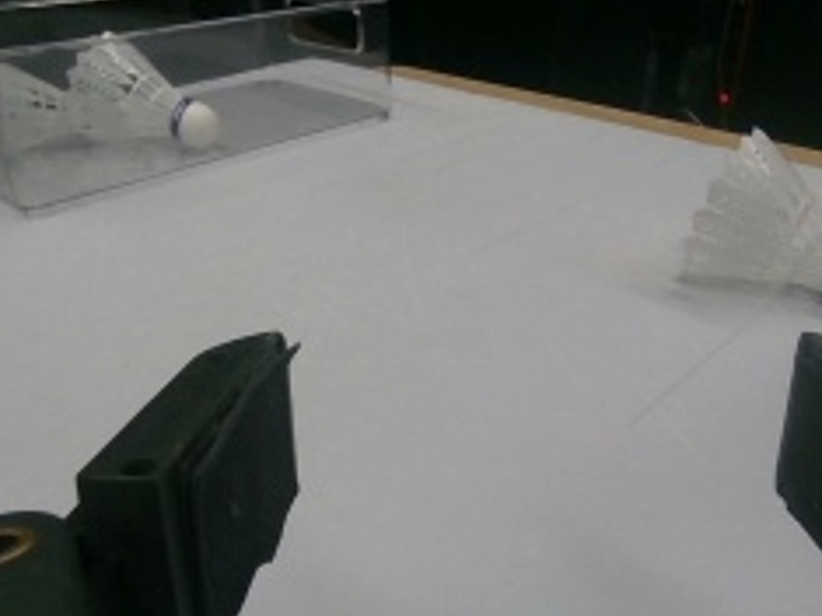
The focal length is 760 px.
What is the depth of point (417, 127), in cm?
50.4
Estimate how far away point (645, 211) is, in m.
0.384
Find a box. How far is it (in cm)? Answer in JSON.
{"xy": [78, 92], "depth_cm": 36.8}
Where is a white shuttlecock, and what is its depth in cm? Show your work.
Location: (131, 106)
Opposite edges: (116, 138), (164, 78)
Size in pixels = sqrt((164 - 116)^2 + (138 - 78)^2) = 77 px
True size: about 4.0 cm
Depth = focal length * true size / size in pixels = 760 * 4.0 / 77 = 39.5 cm
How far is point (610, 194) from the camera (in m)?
0.403
